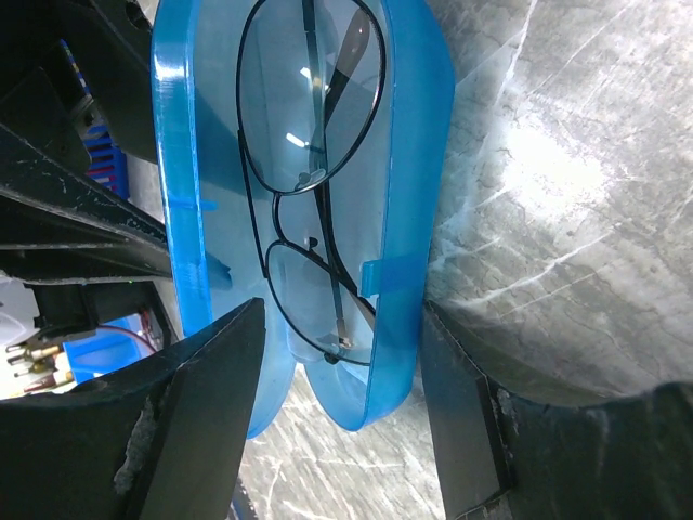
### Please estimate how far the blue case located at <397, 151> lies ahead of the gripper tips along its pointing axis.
0.7 cm

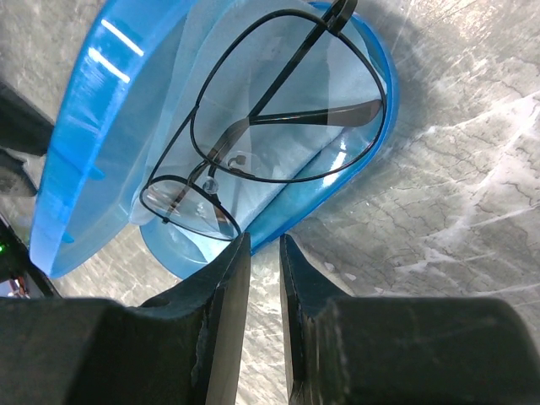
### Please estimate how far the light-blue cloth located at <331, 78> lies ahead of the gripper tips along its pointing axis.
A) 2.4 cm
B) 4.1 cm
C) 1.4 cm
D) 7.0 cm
A) 2.4 cm

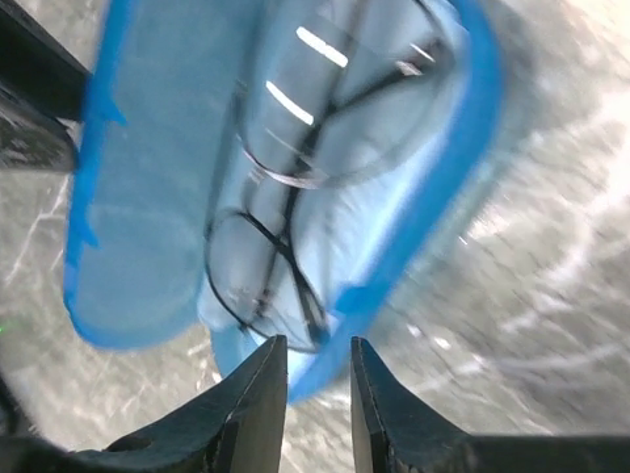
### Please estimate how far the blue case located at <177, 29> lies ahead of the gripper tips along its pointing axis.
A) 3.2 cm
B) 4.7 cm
B) 4.7 cm

